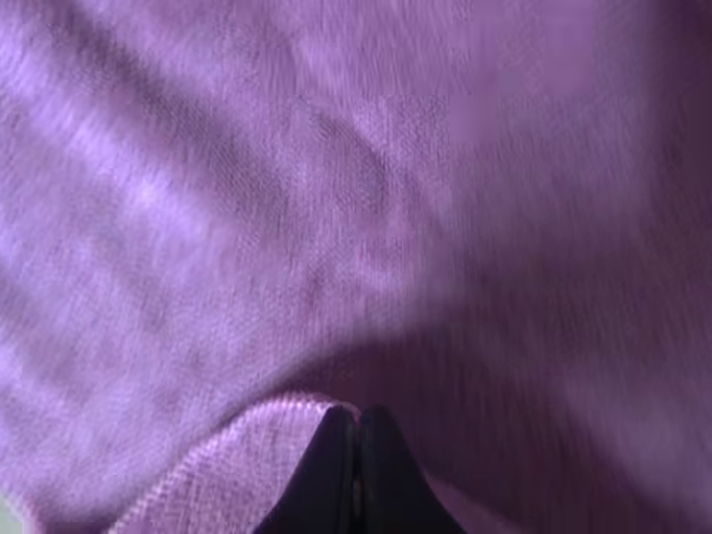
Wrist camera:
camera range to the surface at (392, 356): 12.8 centimeters
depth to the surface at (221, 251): 12.4 centimeters
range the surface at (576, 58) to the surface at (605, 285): 5.5 centimeters
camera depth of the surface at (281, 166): 11.9 centimeters
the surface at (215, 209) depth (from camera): 12.2 centimeters
